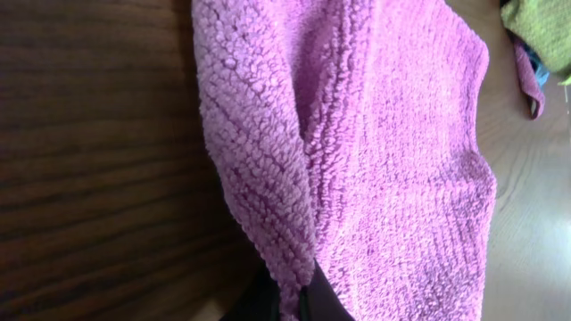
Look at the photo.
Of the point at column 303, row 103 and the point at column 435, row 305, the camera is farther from the point at column 435, row 305.
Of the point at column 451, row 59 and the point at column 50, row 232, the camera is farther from the point at column 451, row 59.
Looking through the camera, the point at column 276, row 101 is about 83 mm away.
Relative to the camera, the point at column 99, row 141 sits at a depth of 76 mm.
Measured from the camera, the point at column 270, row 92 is 83 mm away.
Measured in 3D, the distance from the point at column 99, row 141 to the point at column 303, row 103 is 68 mm.
